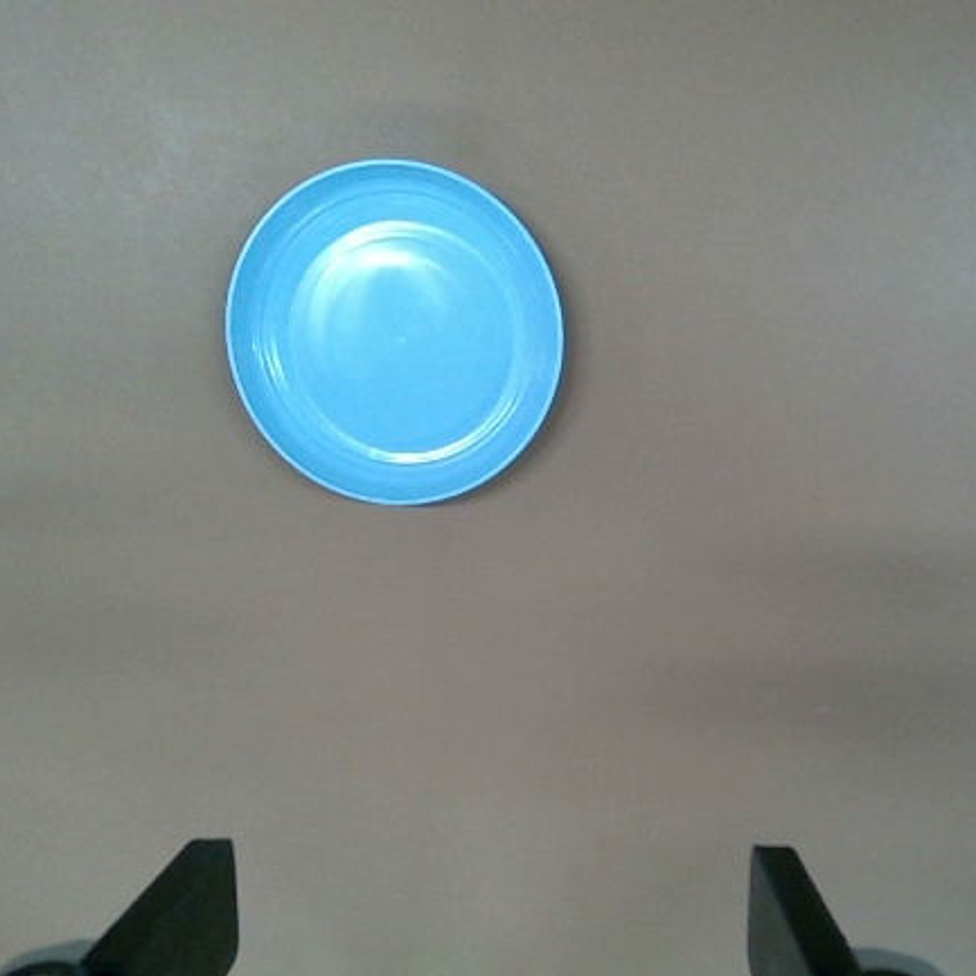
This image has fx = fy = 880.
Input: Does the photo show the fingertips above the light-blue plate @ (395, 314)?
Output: No.
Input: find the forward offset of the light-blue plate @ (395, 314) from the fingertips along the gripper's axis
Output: Around 382 millimetres to go.
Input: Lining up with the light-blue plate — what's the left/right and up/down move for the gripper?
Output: Correction is 83 millimetres to the left and 155 millimetres up.
